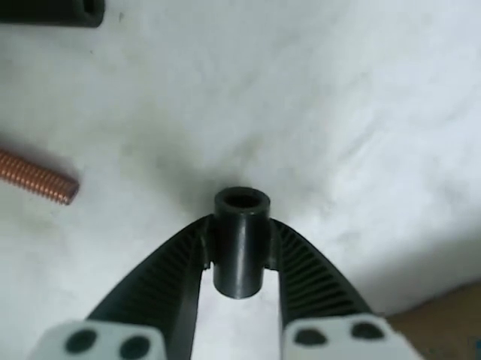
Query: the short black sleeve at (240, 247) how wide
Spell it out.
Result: Two centimetres.
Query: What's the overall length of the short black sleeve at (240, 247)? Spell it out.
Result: Four centimetres.
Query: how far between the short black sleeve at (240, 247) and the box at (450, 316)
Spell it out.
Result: Eight centimetres.
